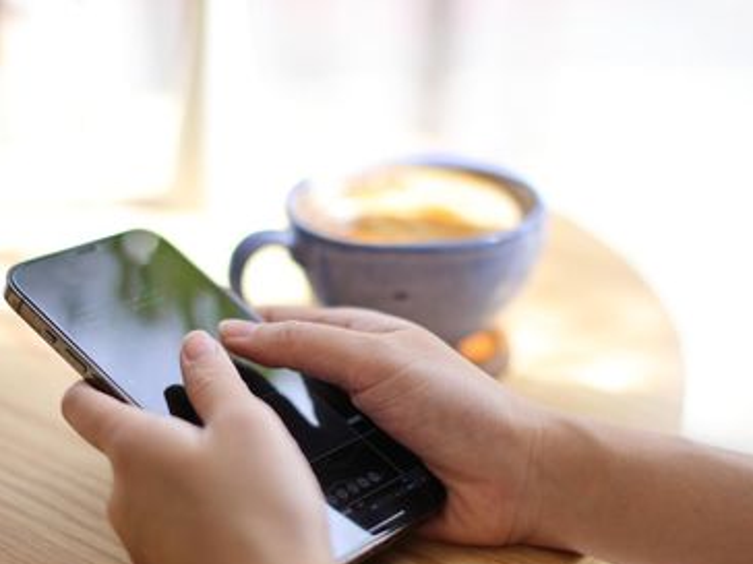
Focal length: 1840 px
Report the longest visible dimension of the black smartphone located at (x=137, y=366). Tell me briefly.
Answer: End to end, the black smartphone located at (x=137, y=366) spans about 15.0 cm.
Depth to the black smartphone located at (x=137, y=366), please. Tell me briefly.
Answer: The black smartphone located at (x=137, y=366) is at a depth of 58.3 cm.
